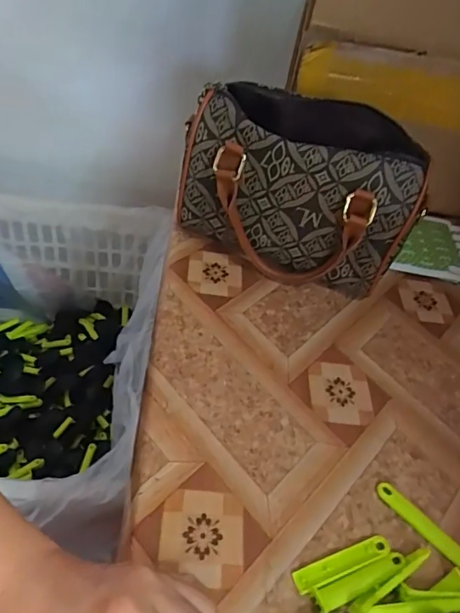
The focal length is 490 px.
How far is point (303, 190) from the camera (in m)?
0.454
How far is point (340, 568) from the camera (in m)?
0.339
